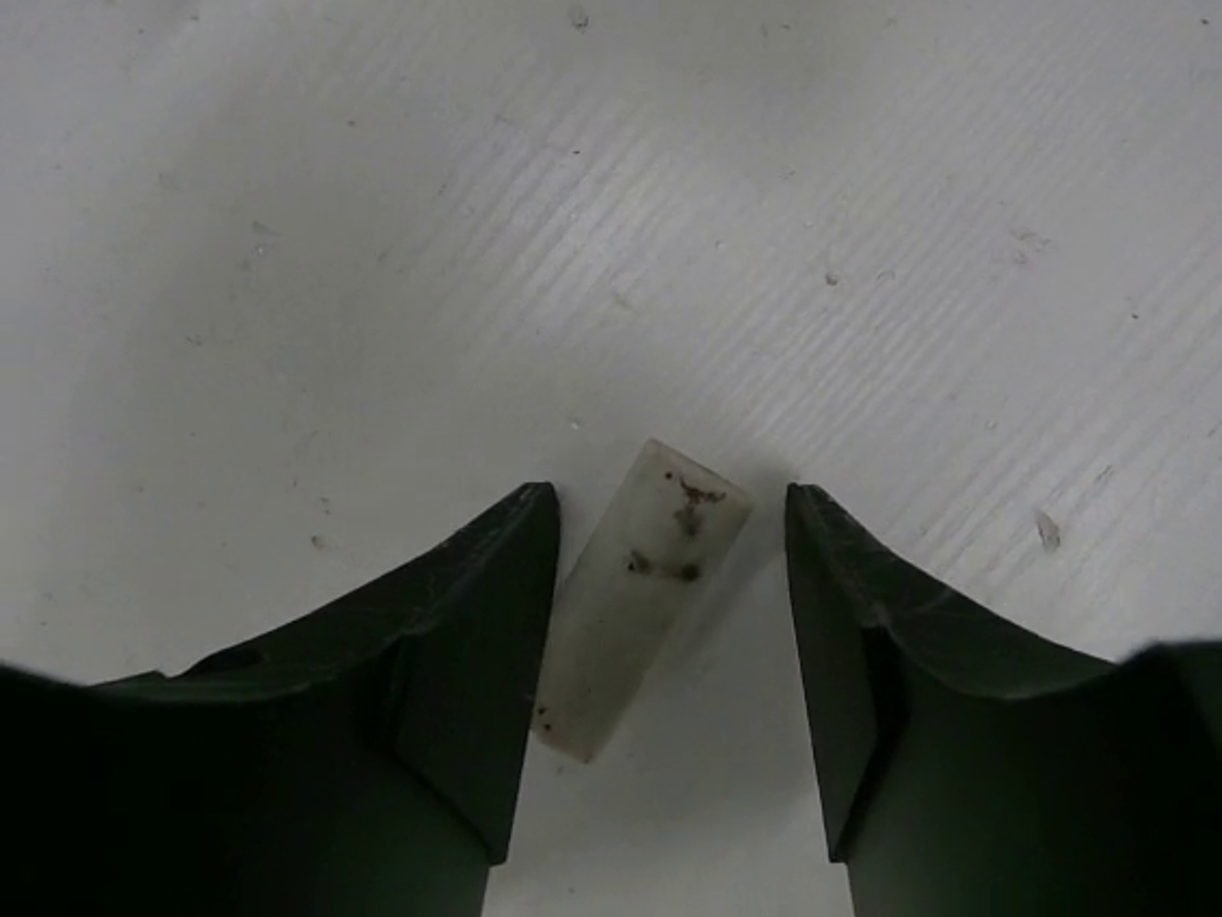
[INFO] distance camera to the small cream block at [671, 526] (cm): 14.3
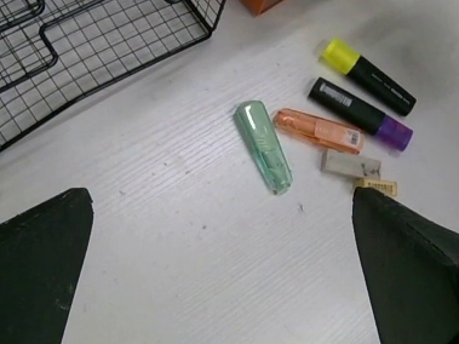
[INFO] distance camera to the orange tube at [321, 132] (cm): 43.4
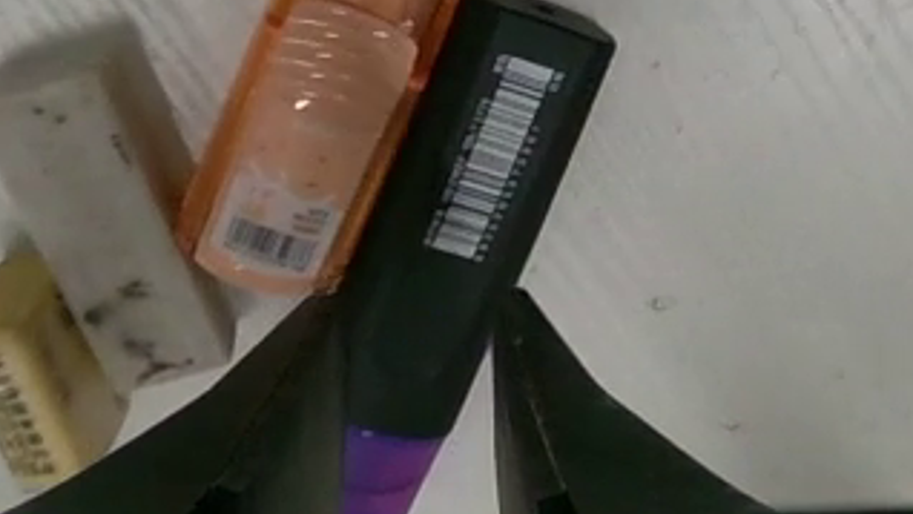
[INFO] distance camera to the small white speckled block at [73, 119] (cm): 16.4
